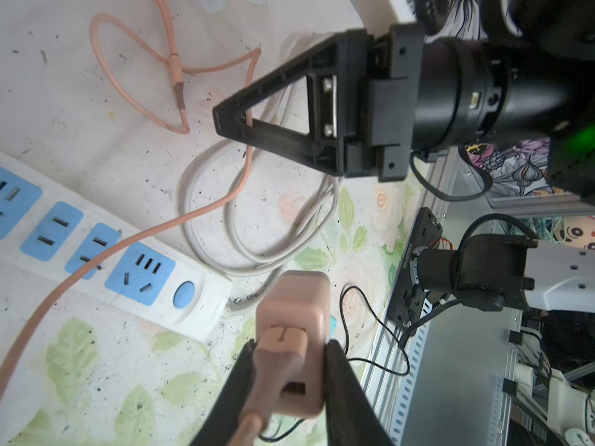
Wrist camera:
### What is the depth value of the spot at pixel (407, 360)? Report lengths in centimetres. Reply in plain English.
The depth of the spot at pixel (407, 360) is 40.7 cm.

### How far is the spot at pixel (582, 127) away from the spot at pixel (259, 209)? Report lengths in centimetres. Reply in plain English.
As the crow flies, the spot at pixel (582, 127) to the spot at pixel (259, 209) is 23.9 cm.

### From where the camera sits, does the spot at pixel (486, 280) lie nearer than the spot at pixel (259, 209)? Reply YES or NO.
NO.

### What's the front-to-back distance from the spot at pixel (399, 55) to the spot at pixel (503, 46), relative to the camera? Report lengths in centimetres. Reply in plain English.
Measured from the camera, the spot at pixel (503, 46) sits behind the spot at pixel (399, 55) by 2.6 cm.

### For this image, determine the depth of the spot at pixel (582, 127). Report lengths in centimetres. Reply in plain English.
The distance from the camera to the spot at pixel (582, 127) is 13.8 cm.

### What's the z-distance of the spot at pixel (144, 38) from the camera? Report lengths in centimetres. Reply in plain English.
From the lens, the spot at pixel (144, 38) is about 21.1 cm away.

